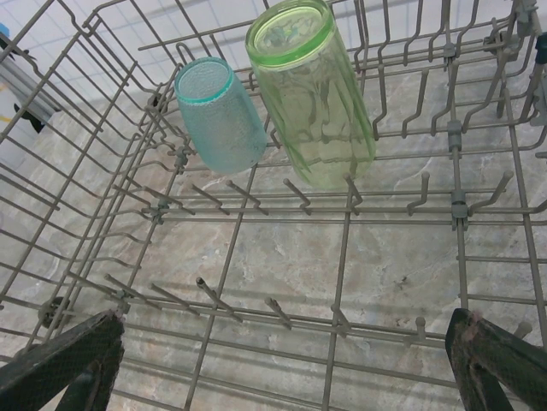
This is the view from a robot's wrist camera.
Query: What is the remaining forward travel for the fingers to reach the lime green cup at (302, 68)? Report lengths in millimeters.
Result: It's 158 millimetres.
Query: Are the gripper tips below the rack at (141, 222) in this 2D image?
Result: Yes.
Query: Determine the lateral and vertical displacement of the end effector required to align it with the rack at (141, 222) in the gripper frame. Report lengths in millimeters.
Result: Go 184 millimetres left and 138 millimetres down.
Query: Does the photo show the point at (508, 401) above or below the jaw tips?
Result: The point at (508, 401) appears below the jaw tips in the photo.
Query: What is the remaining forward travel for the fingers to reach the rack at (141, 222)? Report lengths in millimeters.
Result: It's 312 millimetres.
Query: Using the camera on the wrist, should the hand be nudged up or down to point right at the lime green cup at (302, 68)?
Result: I'd say up.
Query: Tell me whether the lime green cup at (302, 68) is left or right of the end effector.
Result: Right for the lime green cup at (302, 68).
